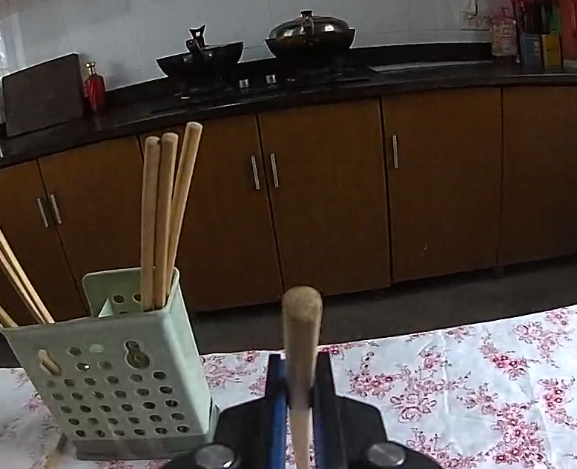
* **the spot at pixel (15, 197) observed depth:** 138.6 centimeters
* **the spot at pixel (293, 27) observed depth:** 143.0 centimeters
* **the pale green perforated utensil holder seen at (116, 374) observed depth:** 28.5 centimeters
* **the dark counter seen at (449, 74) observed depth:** 138.0 centimeters
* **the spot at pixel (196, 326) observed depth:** 160.8 centimeters
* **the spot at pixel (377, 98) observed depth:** 131.5 centimeters
